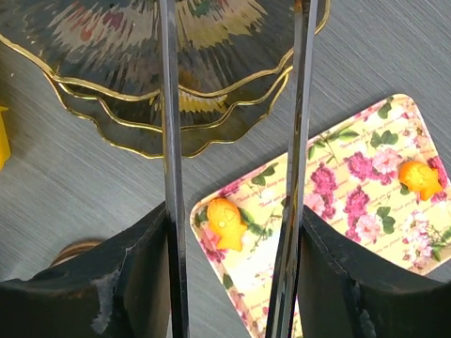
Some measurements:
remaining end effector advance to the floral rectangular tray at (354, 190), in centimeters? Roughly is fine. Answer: approx. 17 centimeters
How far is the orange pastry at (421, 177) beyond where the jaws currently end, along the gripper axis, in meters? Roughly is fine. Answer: approx. 0.18 meters
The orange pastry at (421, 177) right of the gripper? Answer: yep
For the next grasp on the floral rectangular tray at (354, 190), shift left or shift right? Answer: right
